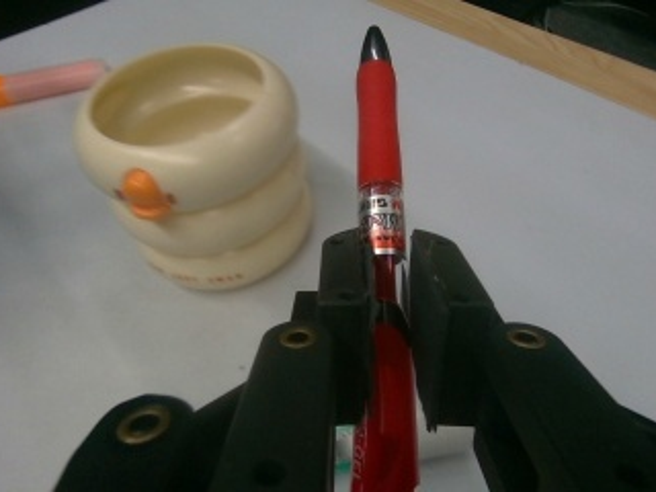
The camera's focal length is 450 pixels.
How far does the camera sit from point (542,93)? 0.340m
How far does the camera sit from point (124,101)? 0.224m
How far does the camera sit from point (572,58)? 0.399m
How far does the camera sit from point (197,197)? 0.186m
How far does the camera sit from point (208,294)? 0.252m
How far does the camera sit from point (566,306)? 0.230m
